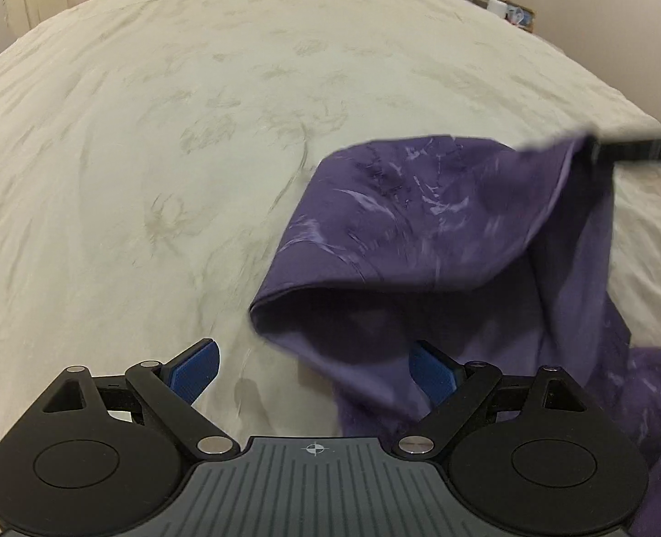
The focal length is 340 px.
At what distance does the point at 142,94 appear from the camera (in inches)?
11.52

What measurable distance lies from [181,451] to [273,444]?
21mm

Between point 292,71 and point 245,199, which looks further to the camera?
point 292,71

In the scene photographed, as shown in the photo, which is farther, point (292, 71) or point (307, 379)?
point (292, 71)

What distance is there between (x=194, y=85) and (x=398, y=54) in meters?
0.280

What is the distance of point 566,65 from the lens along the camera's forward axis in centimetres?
52.2

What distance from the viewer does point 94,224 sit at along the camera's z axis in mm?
195

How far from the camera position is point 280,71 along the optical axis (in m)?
0.332

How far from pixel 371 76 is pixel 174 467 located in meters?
0.400

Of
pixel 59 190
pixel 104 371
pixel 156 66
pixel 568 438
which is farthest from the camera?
pixel 156 66

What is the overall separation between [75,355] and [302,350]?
0.132m

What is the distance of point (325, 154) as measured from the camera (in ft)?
0.808

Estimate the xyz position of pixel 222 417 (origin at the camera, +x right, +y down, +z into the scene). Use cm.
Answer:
(-5.0, 7.0, 14.1)

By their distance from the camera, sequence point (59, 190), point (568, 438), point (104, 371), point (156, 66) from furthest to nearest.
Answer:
point (156, 66)
point (59, 190)
point (104, 371)
point (568, 438)

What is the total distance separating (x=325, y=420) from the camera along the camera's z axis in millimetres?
146

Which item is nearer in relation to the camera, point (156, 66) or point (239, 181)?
point (239, 181)

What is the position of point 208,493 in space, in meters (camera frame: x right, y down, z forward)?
(-0.021, 0.040, 0.047)

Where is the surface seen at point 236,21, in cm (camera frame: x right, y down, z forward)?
(-15.8, -42.6, 45.0)

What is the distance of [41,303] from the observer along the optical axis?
0.156 m

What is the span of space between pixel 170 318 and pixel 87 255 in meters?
0.084

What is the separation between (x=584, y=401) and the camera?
2.66 inches

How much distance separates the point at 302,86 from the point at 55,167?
0.849 feet

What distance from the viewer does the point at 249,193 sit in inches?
8.85
